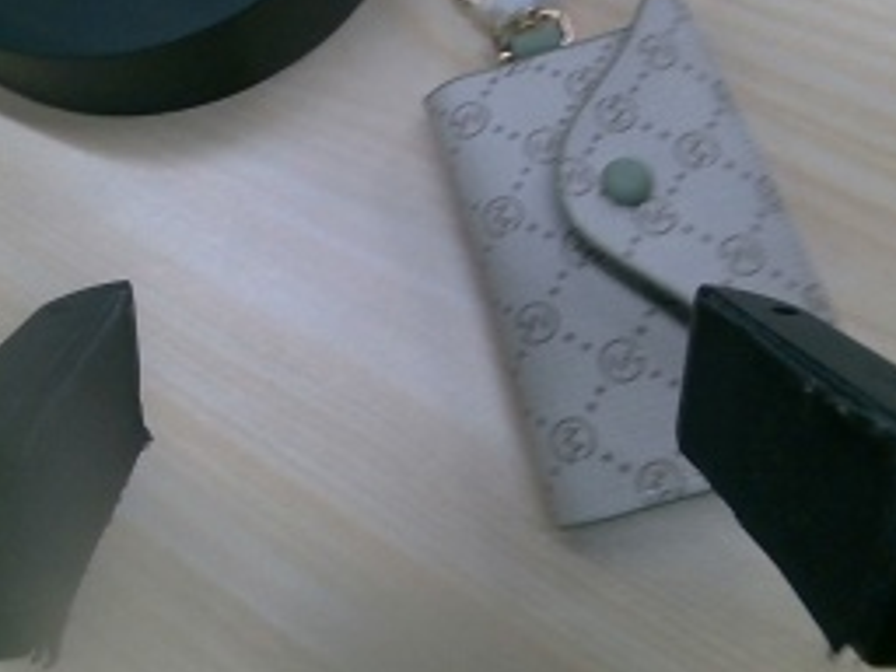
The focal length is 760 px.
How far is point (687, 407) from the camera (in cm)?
9.8
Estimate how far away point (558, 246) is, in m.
0.159
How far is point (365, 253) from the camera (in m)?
0.187
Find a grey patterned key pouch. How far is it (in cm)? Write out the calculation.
Location: (617, 197)
Edges: (477, 246), (758, 159)
Size in pixels = sqrt((758 - 477)**2 + (246 - 159)**2) = 294 px
Physical size ~ 6.0 cm
Depth = focal length * physical size / size in pixels = 760 * 6.0 / 294 = 15.5 cm
